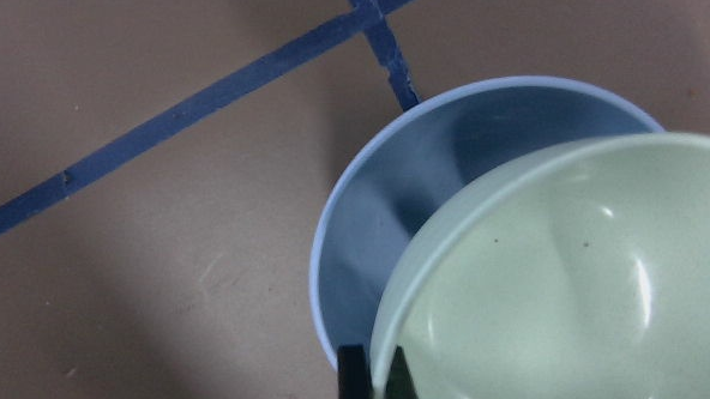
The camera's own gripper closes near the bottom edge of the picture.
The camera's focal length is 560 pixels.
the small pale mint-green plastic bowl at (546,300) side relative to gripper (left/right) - Right
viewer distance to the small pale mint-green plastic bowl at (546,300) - 19.2 cm
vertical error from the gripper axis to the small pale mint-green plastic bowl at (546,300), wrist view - Up by 1.2 cm
